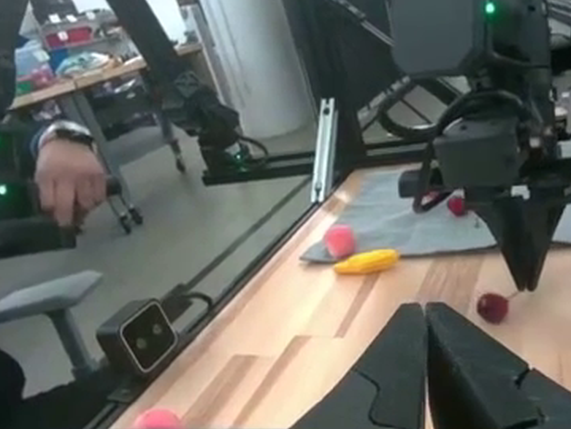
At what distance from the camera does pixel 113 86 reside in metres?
3.752

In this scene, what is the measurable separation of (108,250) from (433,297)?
313.3 cm

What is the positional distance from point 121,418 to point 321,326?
16.0cm

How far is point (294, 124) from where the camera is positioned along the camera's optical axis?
13.014 feet

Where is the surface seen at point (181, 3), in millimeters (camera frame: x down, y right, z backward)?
(-1432, -685, -3733)

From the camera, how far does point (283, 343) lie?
41.1 centimetres

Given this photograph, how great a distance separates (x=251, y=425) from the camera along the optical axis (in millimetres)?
341

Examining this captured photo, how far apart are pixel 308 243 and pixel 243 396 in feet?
0.740

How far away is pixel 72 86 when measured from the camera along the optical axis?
3.224 meters

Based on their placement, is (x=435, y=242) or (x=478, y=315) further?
(x=435, y=242)

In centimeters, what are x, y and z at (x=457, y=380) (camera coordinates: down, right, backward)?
(2.5, 2.5, -7.2)

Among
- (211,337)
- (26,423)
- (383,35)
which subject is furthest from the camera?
(26,423)

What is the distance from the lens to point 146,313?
421 mm

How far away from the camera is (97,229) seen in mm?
3783

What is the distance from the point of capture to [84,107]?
3.501m

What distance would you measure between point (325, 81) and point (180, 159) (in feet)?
12.823

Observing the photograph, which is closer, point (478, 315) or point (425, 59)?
point (425, 59)

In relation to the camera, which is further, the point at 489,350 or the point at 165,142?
the point at 165,142

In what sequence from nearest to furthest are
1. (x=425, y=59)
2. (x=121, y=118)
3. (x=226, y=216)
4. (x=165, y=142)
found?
1. (x=425, y=59)
2. (x=226, y=216)
3. (x=121, y=118)
4. (x=165, y=142)

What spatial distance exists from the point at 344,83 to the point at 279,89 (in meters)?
3.247

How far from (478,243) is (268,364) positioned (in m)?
0.212

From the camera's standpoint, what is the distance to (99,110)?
372.2 centimetres

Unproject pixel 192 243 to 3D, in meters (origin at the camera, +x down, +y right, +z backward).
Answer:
(0.167, -0.499, -2.995)
